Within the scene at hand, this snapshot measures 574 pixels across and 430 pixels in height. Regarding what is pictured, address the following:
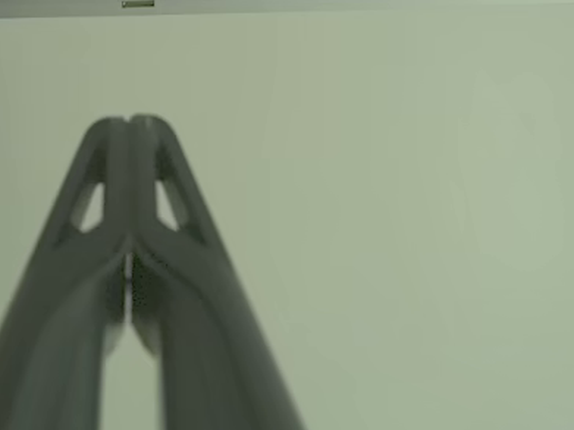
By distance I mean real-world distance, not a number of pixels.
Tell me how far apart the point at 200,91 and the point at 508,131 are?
350 millimetres

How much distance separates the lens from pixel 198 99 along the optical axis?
804 mm

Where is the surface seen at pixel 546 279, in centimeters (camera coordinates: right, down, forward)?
(32.4, 7.5, 103.7)

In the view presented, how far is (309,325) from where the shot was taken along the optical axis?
1.056 metres

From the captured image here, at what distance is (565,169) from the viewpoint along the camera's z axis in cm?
92.3

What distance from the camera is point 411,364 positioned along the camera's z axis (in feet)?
3.680

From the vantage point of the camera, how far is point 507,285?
1.038 metres

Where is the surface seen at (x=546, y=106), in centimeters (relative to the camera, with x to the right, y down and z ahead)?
(28.1, -12.5, 86.2)

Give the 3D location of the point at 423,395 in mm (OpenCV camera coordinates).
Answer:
(191, 256, 1169)

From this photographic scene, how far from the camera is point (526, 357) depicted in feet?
3.711

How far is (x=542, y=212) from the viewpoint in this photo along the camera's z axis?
37.95 inches

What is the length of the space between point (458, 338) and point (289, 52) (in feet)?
1.686

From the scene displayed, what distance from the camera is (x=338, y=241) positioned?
961 mm

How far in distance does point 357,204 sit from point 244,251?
15.3 cm

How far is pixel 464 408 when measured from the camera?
1193 millimetres
